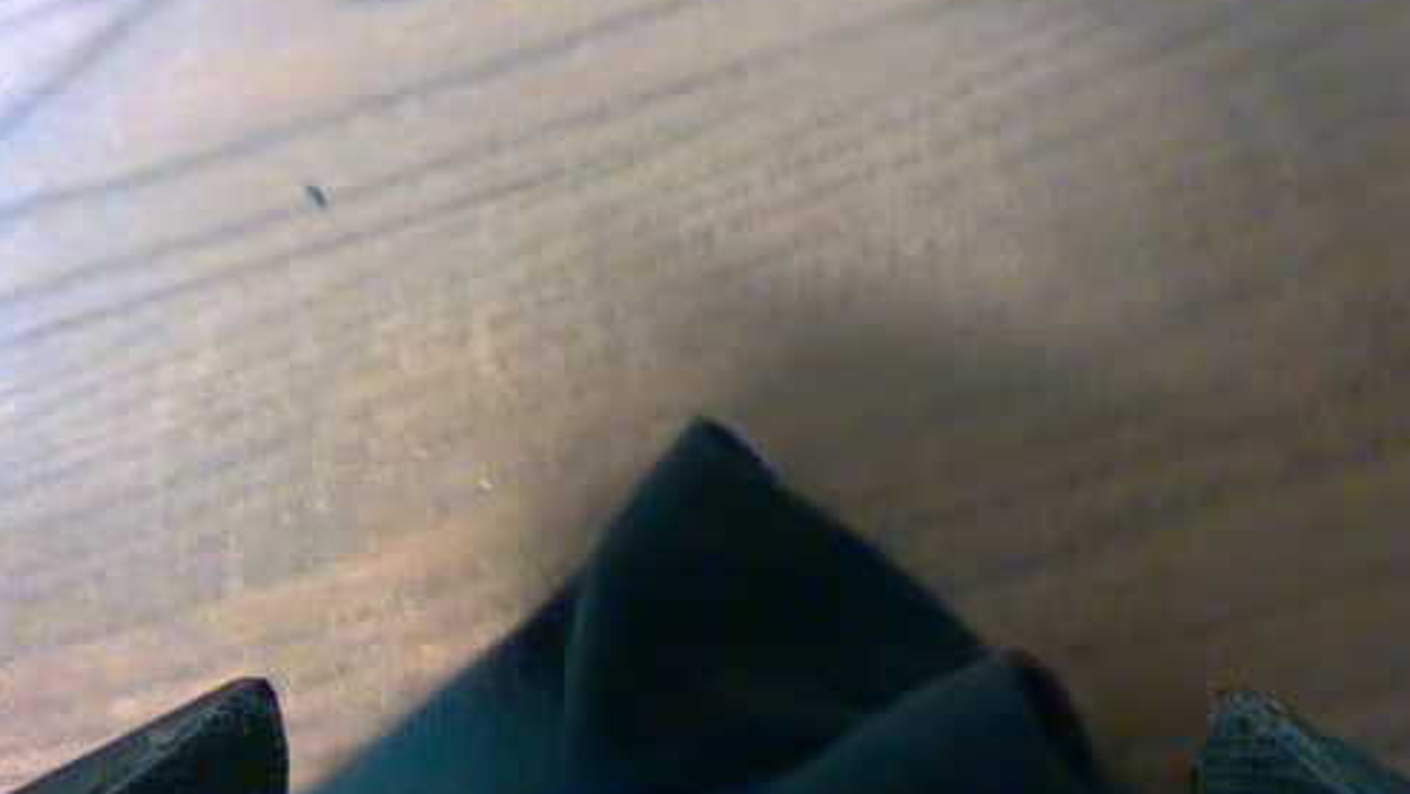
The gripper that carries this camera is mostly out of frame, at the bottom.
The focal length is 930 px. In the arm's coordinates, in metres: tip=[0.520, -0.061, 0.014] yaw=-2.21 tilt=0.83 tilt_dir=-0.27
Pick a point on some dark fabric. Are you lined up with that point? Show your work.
Dark fabric: at (743, 758)
Where the gripper would land if lowered vertically: (801, 760)
Offset right in the image ~ -0.008 m
Offset up in the image ~ 0.000 m
Image right, in the arm's axes = (cos(yaw), sin(yaw)) = (cos(-2.21), sin(-2.21)) = (-0.597, -0.803)
Image up, in the arm's axes = (-sin(yaw), cos(yaw)) = (0.803, -0.597)
Move = offset right * image right + offset up * image up = -0.008 * (-0.597, -0.803) + 0.000 * (0.803, -0.597) = (0.005, 0.006) m
New position = tip + move = (0.520, -0.061) + (0.005, 0.006) = (0.525, -0.055) m
Length of the move = sqrt(0.005**2 + 0.006**2) = 0.008 m
Lined up (within 0.02 m)? 0.008 < 0.02, so yes
